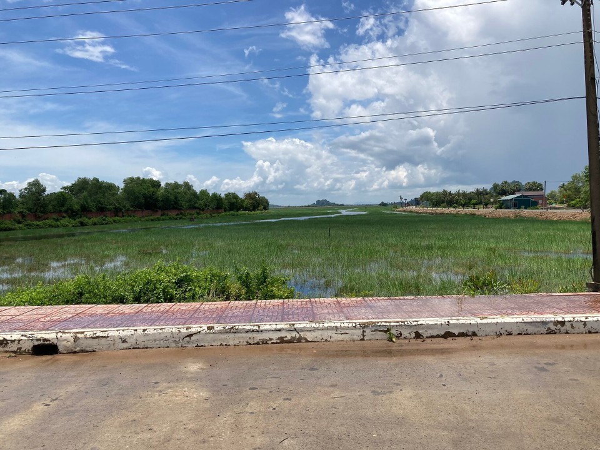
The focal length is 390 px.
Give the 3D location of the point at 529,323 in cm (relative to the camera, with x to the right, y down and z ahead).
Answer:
(320, 137, 548)

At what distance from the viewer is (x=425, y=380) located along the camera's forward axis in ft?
13.4

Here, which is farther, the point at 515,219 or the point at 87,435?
the point at 515,219

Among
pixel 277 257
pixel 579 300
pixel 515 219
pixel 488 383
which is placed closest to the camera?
pixel 488 383

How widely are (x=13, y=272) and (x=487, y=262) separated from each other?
18583mm

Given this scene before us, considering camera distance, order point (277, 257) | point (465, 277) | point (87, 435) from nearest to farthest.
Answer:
1. point (87, 435)
2. point (465, 277)
3. point (277, 257)

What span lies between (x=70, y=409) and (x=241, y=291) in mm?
4488

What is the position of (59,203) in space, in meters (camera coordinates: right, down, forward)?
(-37.78, -3.38, 61.72)

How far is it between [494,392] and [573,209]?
237ft

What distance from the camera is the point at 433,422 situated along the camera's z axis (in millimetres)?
3240

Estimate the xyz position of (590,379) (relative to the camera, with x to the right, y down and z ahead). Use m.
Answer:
(2.96, 1.58, 4.01)

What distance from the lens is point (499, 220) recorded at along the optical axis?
167ft

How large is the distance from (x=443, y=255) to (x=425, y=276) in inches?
230

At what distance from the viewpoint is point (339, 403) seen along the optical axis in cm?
361

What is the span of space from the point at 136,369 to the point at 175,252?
56.1 ft

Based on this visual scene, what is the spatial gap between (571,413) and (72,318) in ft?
21.1

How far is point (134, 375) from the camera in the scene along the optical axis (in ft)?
14.3

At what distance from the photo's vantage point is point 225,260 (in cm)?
1688

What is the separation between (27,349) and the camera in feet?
16.9

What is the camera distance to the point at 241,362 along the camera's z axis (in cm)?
467

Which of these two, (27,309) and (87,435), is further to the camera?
(27,309)

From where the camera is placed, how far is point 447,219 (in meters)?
61.8

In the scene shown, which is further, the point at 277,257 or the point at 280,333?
the point at 277,257
